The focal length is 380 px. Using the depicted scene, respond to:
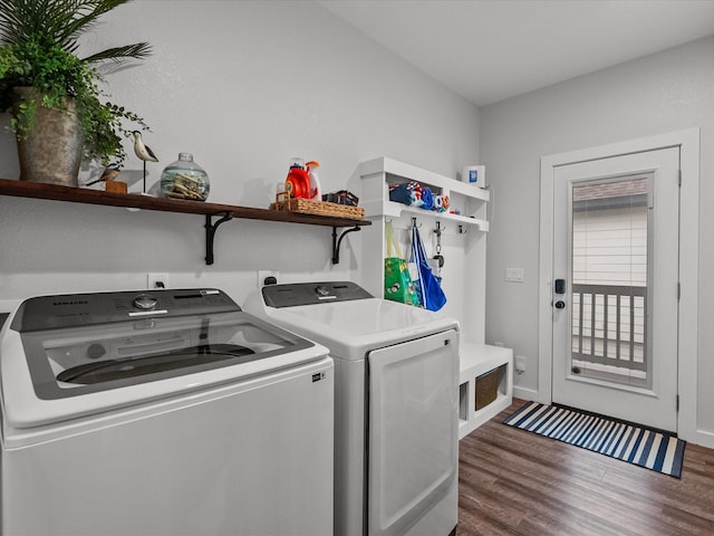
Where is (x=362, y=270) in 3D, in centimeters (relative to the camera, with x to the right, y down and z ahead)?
(3, 2, 238)

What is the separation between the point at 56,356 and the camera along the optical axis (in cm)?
97

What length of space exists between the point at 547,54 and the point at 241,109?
225cm

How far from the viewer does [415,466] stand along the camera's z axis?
1.47 meters

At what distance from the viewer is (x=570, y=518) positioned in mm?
1822

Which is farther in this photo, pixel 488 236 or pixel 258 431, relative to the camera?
pixel 488 236

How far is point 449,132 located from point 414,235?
112cm

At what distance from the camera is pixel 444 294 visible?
294 centimetres

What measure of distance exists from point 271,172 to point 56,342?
3.99 feet

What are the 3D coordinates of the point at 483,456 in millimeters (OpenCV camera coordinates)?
(794, 1178, 2379)

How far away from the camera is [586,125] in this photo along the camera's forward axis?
118 inches

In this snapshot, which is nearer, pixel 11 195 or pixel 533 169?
pixel 11 195

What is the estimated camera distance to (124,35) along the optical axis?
147 cm

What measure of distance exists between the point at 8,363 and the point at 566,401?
11.4ft

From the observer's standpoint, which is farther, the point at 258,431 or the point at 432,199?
the point at 432,199

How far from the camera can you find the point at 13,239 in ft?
4.15

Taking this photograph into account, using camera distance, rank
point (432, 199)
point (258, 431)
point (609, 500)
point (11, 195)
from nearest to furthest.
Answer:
point (258, 431), point (11, 195), point (609, 500), point (432, 199)

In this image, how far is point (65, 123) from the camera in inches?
45.8

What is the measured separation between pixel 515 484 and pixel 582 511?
0.33 m

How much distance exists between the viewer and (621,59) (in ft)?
9.14

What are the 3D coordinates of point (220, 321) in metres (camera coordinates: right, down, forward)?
(-0.50, 0.19, 1.39)

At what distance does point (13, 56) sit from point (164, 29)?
66 cm

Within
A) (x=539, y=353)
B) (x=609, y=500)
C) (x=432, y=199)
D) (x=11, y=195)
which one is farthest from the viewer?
(x=539, y=353)
